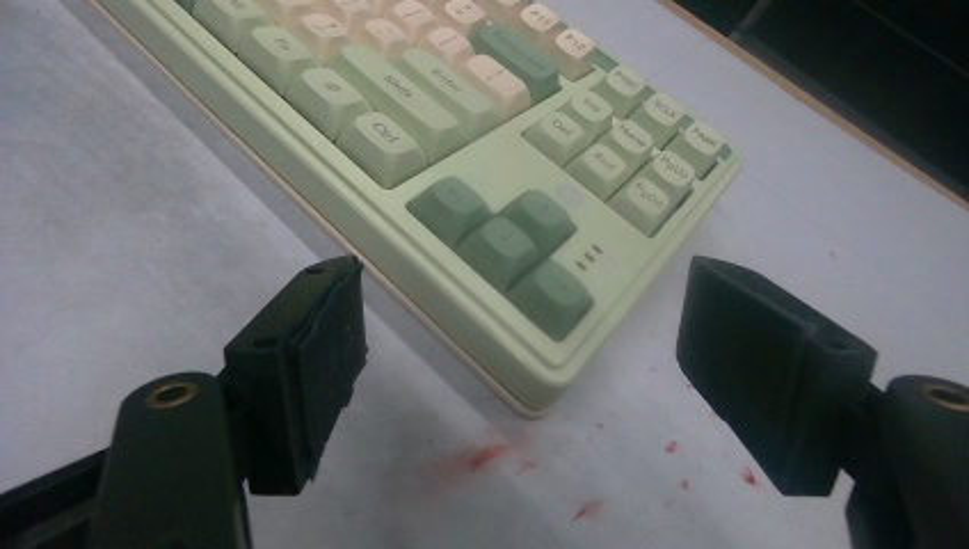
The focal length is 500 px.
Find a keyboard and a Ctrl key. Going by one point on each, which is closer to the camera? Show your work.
Keyboard: pixel (478, 149), depth ≈ 16.4 cm
Ctrl key: pixel (375, 142), depth ≈ 14.3 cm
Comparison: 14.3 < 16.4
Answer: Ctrl key
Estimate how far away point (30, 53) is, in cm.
15.6
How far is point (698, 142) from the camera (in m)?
0.19
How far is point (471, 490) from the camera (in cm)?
12.3
